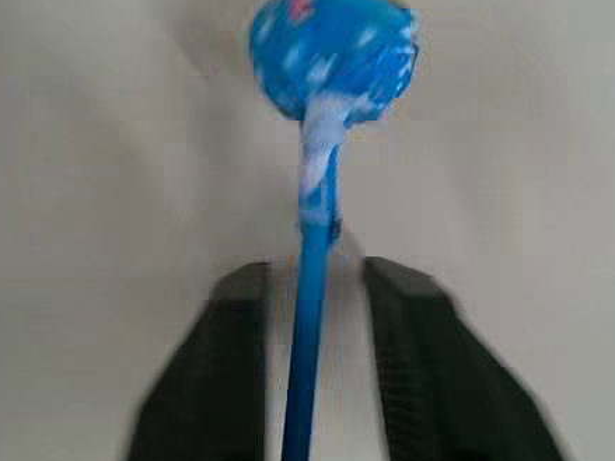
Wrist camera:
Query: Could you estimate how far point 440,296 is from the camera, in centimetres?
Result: 8.1 cm
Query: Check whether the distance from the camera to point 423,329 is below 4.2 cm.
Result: no
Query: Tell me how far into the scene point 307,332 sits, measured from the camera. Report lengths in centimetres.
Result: 8.9 cm
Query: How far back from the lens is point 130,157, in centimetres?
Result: 10.7 cm
